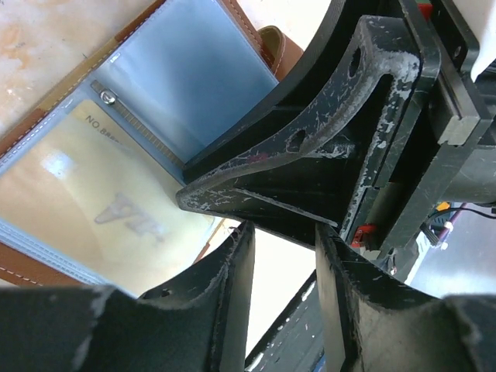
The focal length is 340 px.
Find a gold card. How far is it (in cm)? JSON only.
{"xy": [86, 191], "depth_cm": 14.6}
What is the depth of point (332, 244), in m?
0.113
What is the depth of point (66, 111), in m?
0.136
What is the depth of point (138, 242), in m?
0.165
